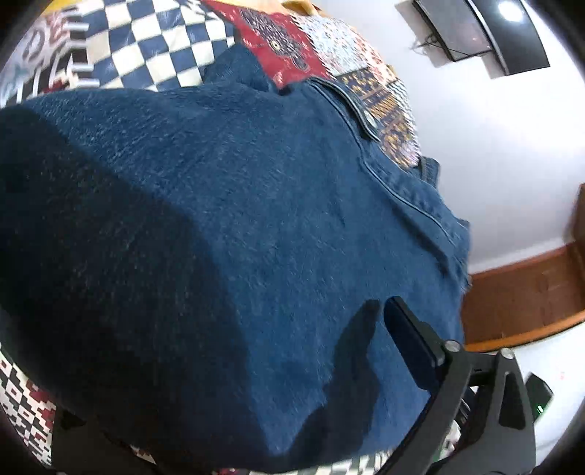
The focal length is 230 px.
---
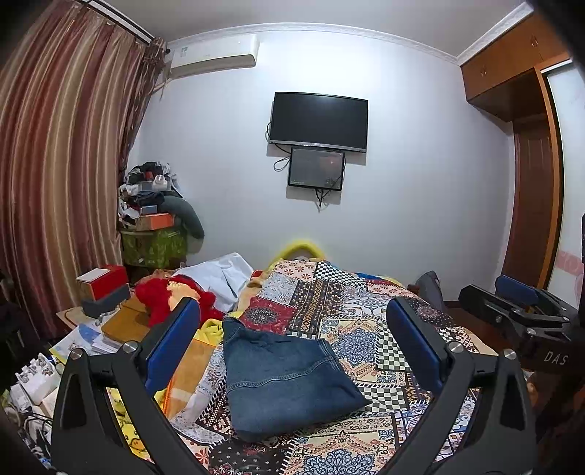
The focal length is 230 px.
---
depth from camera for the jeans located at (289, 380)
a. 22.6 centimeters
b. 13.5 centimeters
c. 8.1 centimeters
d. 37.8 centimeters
d.
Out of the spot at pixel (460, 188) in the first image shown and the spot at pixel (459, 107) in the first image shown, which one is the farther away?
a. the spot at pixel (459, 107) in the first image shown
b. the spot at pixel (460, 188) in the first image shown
b.
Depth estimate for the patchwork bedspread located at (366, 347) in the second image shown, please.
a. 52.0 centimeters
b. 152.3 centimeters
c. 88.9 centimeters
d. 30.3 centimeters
a.
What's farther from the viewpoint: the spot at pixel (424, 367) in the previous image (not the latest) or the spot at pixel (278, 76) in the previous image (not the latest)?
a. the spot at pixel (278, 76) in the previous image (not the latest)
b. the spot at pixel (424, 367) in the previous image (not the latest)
a.
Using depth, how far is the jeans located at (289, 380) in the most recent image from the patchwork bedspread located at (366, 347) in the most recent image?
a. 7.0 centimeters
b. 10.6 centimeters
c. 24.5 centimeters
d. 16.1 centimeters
c.
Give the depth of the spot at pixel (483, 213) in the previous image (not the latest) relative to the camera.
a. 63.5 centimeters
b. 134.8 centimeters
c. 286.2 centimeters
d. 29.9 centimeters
b.
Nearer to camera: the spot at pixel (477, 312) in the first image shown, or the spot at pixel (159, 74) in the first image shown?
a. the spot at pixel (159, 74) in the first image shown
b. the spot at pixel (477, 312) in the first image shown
a.
